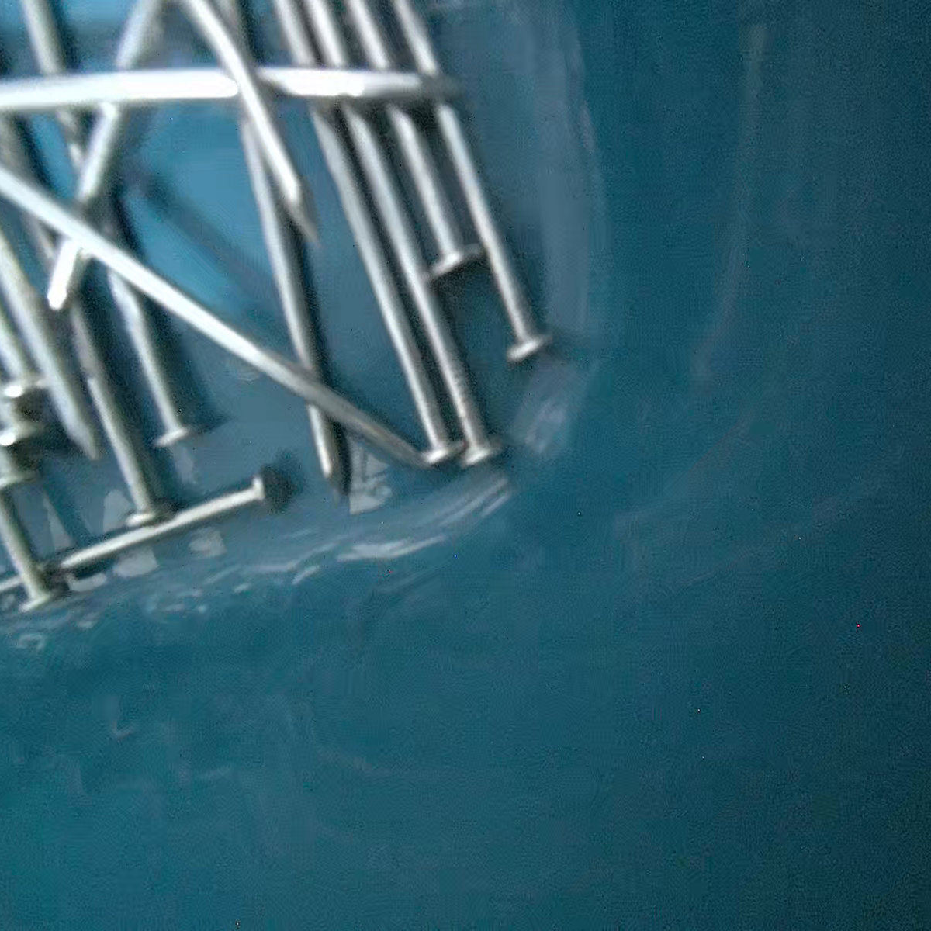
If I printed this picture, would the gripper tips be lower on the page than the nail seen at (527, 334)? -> yes
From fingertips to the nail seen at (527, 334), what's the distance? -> about 7.4 cm
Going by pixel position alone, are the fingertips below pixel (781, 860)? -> no
